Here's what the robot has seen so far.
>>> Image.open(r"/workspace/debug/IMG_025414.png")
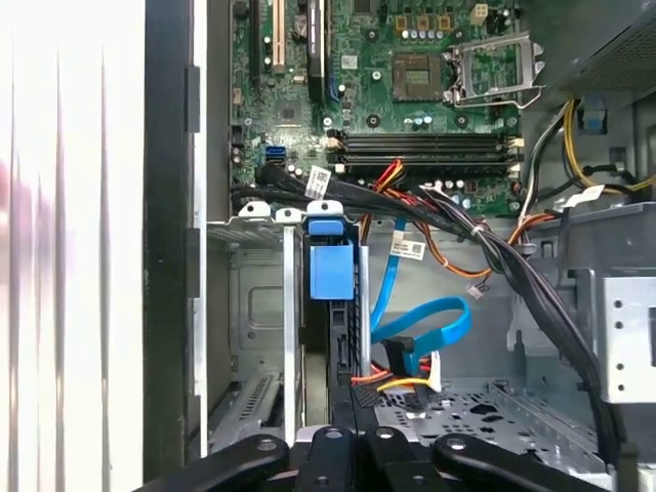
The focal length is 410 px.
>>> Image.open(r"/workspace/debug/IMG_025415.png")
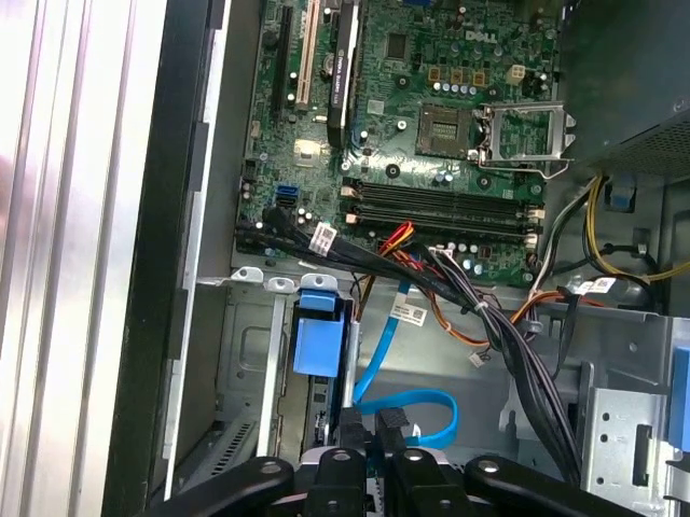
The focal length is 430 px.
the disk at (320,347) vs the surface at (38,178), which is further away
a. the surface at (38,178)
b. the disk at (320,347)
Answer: a
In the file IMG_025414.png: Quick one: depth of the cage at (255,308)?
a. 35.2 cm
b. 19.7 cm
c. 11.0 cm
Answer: a
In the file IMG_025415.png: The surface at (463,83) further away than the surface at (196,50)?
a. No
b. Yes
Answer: b
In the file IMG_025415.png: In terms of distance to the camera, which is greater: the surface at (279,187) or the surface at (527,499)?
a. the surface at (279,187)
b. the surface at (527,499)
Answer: a
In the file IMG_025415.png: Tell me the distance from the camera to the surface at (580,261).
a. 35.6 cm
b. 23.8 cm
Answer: a
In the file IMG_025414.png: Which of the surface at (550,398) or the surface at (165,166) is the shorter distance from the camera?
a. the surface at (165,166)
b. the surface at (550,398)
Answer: a
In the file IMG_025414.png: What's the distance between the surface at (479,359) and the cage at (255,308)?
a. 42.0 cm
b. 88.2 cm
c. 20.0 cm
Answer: c
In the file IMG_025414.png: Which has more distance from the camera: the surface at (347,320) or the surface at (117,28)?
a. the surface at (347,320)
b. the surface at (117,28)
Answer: b
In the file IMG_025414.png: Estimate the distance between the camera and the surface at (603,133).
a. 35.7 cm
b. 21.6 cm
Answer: a
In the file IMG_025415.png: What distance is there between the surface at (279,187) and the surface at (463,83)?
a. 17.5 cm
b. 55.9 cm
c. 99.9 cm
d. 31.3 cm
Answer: a
